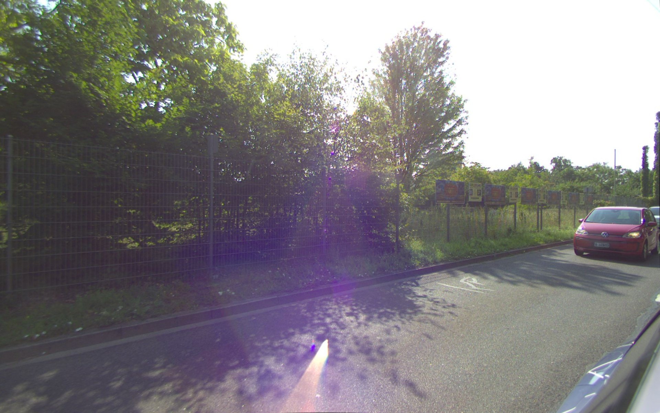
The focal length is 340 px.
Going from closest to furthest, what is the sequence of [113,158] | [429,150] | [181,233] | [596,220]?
1. [113,158]
2. [181,233]
3. [596,220]
4. [429,150]

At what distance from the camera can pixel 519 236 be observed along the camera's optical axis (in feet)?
39.8

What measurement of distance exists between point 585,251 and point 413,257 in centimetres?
638

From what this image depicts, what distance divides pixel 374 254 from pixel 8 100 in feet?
22.6

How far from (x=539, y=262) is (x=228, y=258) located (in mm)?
7483

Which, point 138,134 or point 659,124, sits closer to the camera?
point 138,134

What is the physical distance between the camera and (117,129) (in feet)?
18.0

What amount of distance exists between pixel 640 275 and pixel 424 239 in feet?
15.3

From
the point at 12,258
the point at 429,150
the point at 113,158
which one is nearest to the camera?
the point at 12,258

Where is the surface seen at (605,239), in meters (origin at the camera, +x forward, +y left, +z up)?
(9.64, -7.91, -1.01)

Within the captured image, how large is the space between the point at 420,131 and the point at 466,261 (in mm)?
12910

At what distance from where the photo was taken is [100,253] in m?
5.24

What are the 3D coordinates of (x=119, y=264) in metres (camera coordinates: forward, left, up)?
(5.87, 3.54, -1.03)

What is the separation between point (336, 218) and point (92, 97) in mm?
5849

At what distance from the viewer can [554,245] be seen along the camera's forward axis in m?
12.2

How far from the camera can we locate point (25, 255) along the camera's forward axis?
489 cm

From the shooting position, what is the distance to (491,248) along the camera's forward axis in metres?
9.87

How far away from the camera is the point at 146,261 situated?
18.0 ft

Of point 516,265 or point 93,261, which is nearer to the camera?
point 93,261

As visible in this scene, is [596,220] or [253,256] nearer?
[253,256]

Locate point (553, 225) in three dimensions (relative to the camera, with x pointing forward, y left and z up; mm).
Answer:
(16165, -10803, -1056)

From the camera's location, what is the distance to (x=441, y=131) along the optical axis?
18.2m

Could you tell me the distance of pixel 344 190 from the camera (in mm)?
9467
